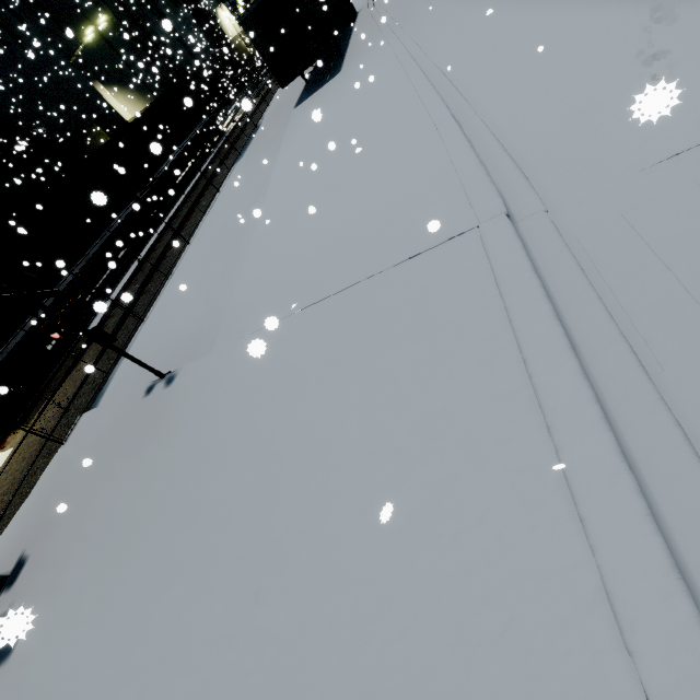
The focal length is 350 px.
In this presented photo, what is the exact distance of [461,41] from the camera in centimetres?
972

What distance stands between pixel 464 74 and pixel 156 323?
1020 centimetres

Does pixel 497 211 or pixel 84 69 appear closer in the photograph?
pixel 497 211

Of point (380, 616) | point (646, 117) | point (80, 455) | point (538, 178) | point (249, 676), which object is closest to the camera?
point (646, 117)

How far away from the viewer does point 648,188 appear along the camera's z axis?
3.66 metres

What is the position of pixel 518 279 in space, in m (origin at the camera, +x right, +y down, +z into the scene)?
(1.70, -0.71, 3.52)

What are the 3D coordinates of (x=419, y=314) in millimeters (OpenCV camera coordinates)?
(815, -417, 4105)

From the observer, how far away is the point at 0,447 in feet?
36.9

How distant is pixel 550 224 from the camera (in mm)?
4008

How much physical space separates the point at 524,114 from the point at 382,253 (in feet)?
11.4

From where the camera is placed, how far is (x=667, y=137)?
12.7ft

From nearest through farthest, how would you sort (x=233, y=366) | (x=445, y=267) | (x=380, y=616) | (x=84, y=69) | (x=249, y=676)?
1. (x=380, y=616)
2. (x=249, y=676)
3. (x=445, y=267)
4. (x=233, y=366)
5. (x=84, y=69)

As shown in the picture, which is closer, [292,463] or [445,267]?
[292,463]

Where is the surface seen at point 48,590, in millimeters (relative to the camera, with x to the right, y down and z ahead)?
(-4395, 3502, 5105)

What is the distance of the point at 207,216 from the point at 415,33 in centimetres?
1064

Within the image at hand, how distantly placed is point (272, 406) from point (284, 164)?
997 cm

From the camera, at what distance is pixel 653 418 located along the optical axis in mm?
2471

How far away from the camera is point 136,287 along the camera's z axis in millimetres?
13719

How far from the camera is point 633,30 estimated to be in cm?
543

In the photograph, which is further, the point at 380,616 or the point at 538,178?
the point at 538,178

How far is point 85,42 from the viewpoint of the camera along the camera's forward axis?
29.4 meters

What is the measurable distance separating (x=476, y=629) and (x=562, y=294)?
2.90 metres

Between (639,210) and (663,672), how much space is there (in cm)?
380
